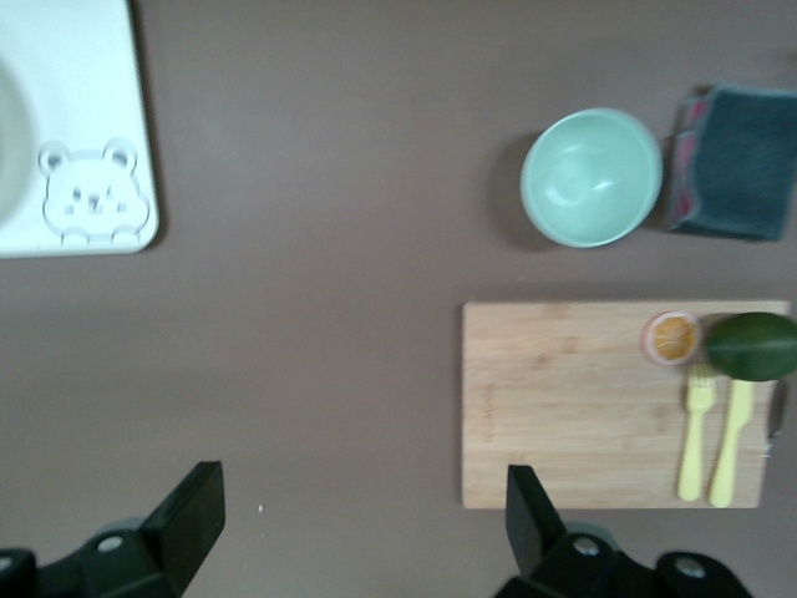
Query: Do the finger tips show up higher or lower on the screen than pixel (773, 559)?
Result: Higher.
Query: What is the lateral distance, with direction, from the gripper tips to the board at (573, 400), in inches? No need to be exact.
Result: Right 8 inches.
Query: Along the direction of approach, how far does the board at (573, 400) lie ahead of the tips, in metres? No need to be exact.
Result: 0.34 metres.
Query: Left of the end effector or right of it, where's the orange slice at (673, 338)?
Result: Right.
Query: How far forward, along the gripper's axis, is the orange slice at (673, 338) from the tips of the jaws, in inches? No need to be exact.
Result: 13 inches.
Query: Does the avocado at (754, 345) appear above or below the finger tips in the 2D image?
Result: Above.
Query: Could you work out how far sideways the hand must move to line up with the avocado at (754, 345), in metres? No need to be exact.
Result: Right 0.34 metres.
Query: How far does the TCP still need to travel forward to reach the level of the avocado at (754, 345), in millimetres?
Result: 275 millimetres.
